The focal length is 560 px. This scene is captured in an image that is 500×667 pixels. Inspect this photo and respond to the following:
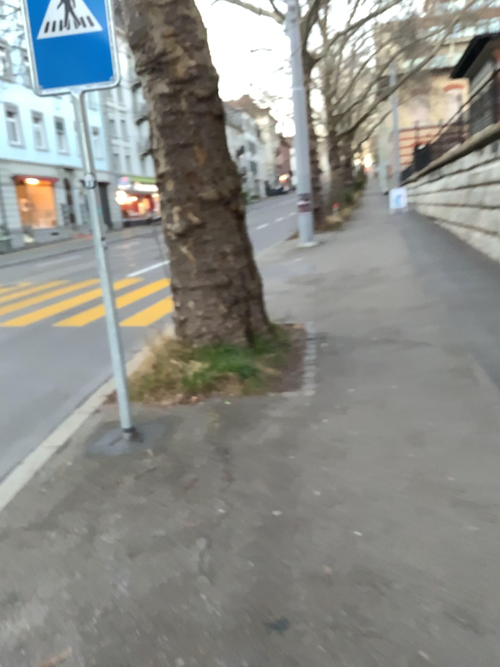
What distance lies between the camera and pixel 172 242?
4938 millimetres

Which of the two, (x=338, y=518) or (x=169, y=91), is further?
(x=169, y=91)

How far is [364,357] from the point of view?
4.86m

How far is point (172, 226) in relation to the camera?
4898 millimetres

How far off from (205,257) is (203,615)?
10.8 feet

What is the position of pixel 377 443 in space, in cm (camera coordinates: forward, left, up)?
(331, -76, -69)

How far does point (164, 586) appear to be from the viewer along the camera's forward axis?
7.60ft

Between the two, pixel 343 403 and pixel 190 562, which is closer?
pixel 190 562

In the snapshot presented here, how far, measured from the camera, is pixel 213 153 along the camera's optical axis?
4.85 metres

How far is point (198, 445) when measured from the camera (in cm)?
360

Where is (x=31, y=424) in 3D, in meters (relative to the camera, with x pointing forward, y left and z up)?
(4.59, 1.78, -0.80)

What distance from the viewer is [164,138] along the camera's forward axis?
472 cm

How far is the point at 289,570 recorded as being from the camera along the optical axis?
2.31m

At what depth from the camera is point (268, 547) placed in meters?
2.47

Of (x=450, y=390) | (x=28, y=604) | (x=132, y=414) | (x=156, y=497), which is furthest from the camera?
(x=132, y=414)

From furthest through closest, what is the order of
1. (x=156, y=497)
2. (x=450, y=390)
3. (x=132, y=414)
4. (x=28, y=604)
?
(x=132, y=414)
(x=450, y=390)
(x=156, y=497)
(x=28, y=604)

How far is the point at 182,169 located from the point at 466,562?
146 inches

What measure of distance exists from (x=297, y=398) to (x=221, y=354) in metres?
0.76

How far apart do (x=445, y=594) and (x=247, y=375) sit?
8.87 feet

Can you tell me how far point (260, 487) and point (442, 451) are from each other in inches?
40.6

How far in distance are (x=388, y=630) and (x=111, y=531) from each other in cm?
143

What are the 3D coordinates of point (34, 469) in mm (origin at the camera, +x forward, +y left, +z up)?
(3986, 1527, -1014)
